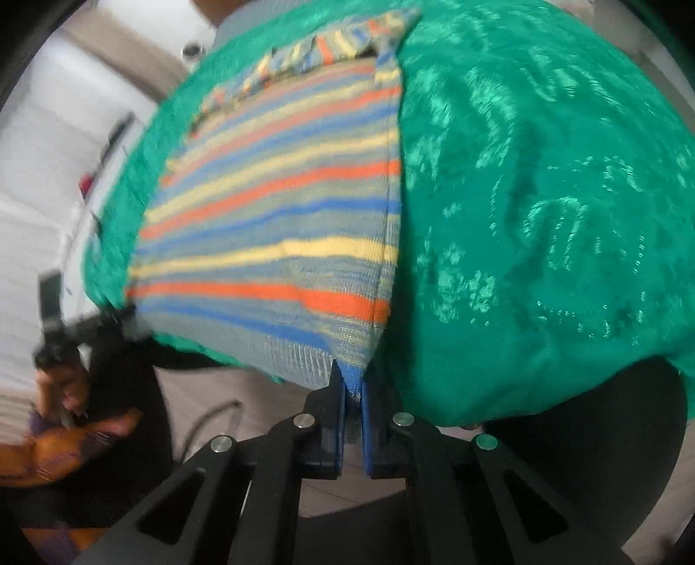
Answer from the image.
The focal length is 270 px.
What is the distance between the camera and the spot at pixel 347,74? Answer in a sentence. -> From the viewpoint of this photo, the spot at pixel 347,74 is 0.178 m away.
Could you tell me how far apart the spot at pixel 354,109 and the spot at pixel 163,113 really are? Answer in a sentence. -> The segment joining the spot at pixel 354,109 and the spot at pixel 163,113 has a length of 0.959 m.
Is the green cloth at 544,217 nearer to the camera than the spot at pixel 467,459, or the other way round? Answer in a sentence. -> The spot at pixel 467,459 and the green cloth at 544,217 differ in depth, and the closer of them is the spot at pixel 467,459.
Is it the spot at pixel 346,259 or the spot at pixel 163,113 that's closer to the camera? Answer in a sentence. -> Of the spot at pixel 346,259 and the spot at pixel 163,113, the camera is closer to the spot at pixel 346,259.
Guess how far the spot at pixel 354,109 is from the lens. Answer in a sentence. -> The depth at the spot at pixel 354,109 is 0.153 m.
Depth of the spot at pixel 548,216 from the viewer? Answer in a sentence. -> From where the picture was taken, the spot at pixel 548,216 is about 0.092 m away.
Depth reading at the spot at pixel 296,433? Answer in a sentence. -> The picture puts the spot at pixel 296,433 at a depth of 0.069 m.
